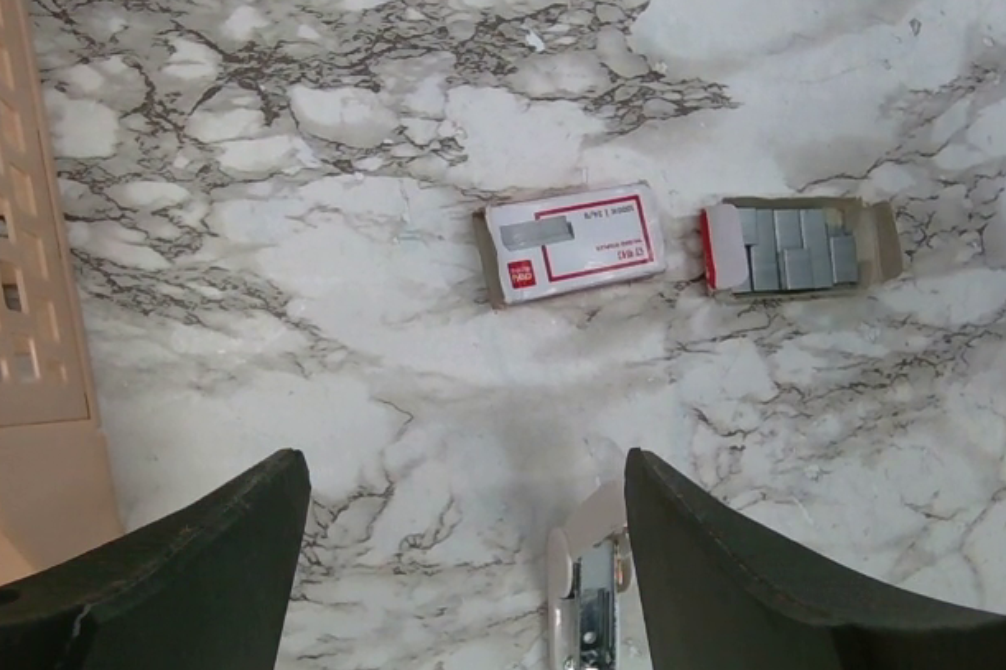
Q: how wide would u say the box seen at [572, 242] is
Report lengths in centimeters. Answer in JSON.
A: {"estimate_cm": 4}
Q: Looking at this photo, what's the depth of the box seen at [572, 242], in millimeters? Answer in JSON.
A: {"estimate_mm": 272}
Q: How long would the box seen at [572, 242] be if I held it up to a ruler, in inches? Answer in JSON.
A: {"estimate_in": 3}
